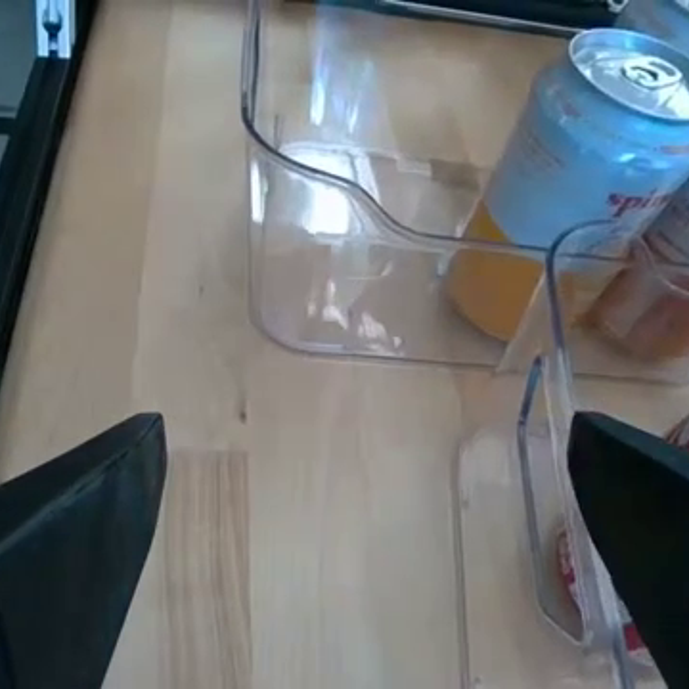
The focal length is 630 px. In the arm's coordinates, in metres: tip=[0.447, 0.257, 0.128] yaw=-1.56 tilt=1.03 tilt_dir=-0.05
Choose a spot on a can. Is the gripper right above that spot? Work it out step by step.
Can: pixel (611, 134)
Where the gripper would land: (311, 643)
Gap right in the image ≈ 0.088 m
Gap up in the image ≈ 0.133 m
Image right, in the arm's axes = (cos(yaw), sin(yaw)) = (cos(-1.56), sin(-1.56)) = (0.011, -1.000)
Image up, in the arm's axes = (-sin(yaw), cos(yaw)) = (1.000, 0.011)
Move = gap right × image right + gap up × image up = 0.088 × (0.011, -1.000) + 0.133 × (1.000, 0.011) = (0.134, -0.087) m
Target = tip + move = (0.447, 0.257) + (0.134, -0.087) = (0.581, 0.170) m
Distance to move = √(0.134² + (-0.087)²) = 0.160 m
Lined up (within 0.02 m)? 0.160 ≥ 0.02, so no
